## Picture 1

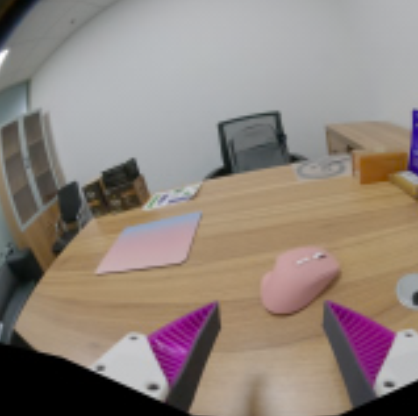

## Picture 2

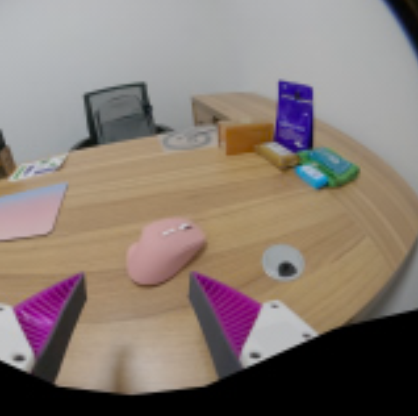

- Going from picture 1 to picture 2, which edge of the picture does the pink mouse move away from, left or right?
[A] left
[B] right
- [B]
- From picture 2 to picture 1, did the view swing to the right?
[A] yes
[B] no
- [B]
